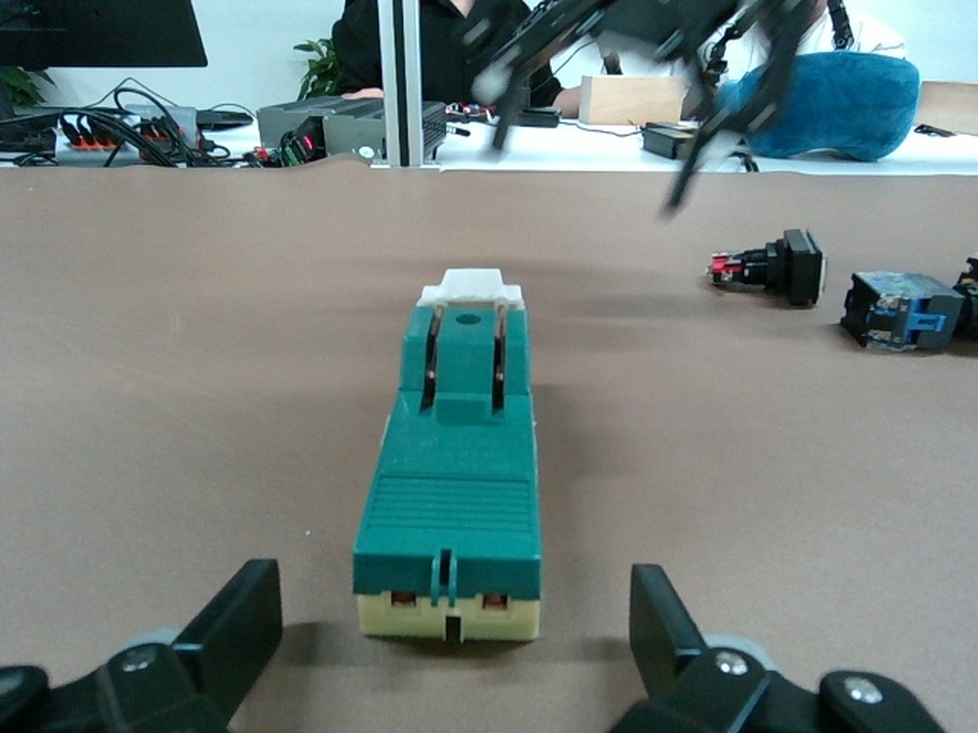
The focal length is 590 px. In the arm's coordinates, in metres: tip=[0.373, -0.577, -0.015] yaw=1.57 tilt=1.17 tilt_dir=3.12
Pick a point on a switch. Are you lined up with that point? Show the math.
Switch: at (451, 474)
Spot straight below the gripper: (456, 596)
Gap right in the image ≈ -0.001 m
Gap up in the image ≈ 0.010 m
Image right, in the arm's axes = (cos(yaw), sin(yaw)) = (cos(1.57), sin(1.57)) = (0.001, 1.000)
Image up, in the arm's axes = (-sin(yaw), cos(yaw)) = (-1.000, 0.001)
Move = gap right * image right + gap up * image up = -0.001 * (0.001, 1.000) + 0.010 * (-1.000, 0.001) = (-0.010, -0.001) m
Target = tip + move = (0.373, -0.577) + (-0.010, -0.001) = (0.363, -0.578) m
Distance to move = sqrt((-0.010)^2 + (-0.001)^2) = 0.010 m
Lined up (within 0.02 m)? 0.010 < 0.02, so yes
